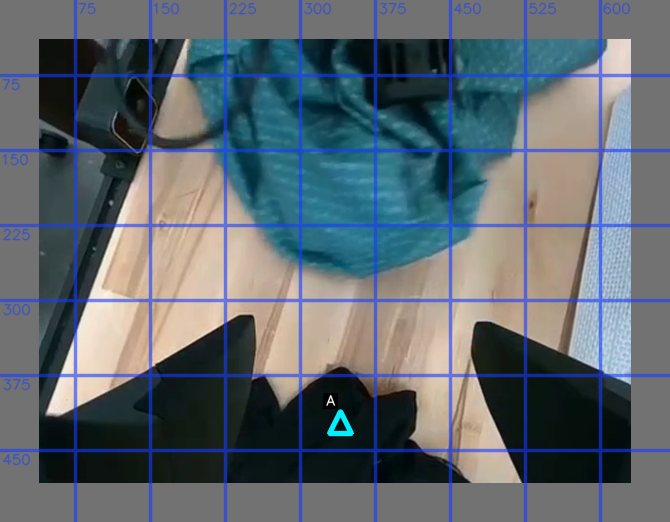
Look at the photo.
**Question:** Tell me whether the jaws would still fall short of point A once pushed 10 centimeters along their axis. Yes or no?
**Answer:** Yes

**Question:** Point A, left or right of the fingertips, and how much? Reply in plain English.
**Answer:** Compared with the fingertips, point A sits off to the side by 0.3 centimeters left.

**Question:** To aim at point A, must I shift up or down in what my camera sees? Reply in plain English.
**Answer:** For the jaws to point directly at point A, the camera frame direction is down.

